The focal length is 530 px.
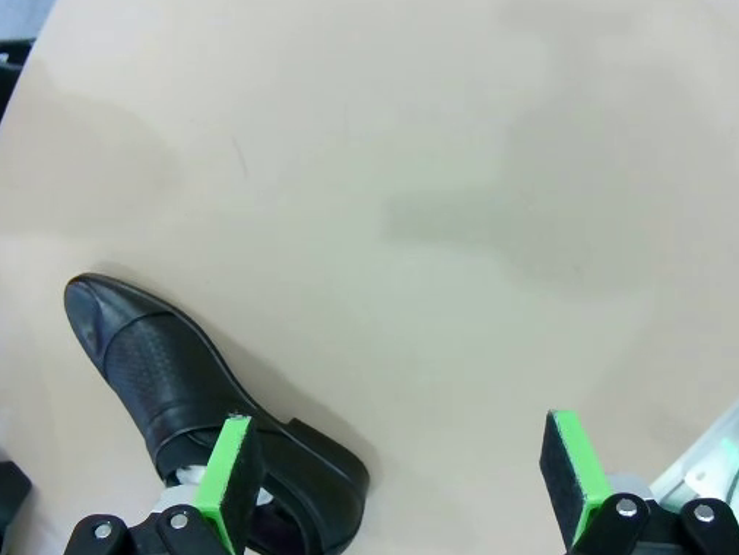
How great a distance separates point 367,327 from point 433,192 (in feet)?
0.32

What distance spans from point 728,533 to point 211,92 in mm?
354

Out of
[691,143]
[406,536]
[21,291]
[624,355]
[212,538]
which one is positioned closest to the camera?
[212,538]

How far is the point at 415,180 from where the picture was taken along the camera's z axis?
31.4cm

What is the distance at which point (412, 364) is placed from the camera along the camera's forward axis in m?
0.34

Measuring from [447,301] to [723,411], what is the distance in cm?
21.0

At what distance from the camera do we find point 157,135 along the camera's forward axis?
1.136 feet

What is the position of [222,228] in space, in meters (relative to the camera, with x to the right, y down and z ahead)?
(-0.100, -0.033, 0.350)

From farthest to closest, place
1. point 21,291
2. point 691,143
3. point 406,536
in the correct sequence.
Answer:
point 21,291, point 406,536, point 691,143

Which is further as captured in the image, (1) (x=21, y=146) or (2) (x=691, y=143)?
(1) (x=21, y=146)

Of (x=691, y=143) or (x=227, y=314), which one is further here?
(x=227, y=314)

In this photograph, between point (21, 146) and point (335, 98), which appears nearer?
point (335, 98)

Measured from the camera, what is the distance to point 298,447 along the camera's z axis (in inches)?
12.93

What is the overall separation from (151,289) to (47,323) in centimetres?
13.2

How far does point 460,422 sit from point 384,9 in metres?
0.27

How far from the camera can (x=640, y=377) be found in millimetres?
308

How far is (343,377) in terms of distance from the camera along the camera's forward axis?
35.4cm

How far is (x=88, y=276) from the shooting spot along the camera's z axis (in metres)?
0.36

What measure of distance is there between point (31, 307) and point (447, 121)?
15.27 inches

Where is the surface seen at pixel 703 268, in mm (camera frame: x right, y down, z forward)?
(206, -6, 284)

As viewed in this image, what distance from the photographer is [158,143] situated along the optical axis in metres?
0.35

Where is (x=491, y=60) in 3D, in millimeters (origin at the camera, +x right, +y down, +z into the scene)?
(70, -127, 288)

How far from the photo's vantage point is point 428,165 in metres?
0.31
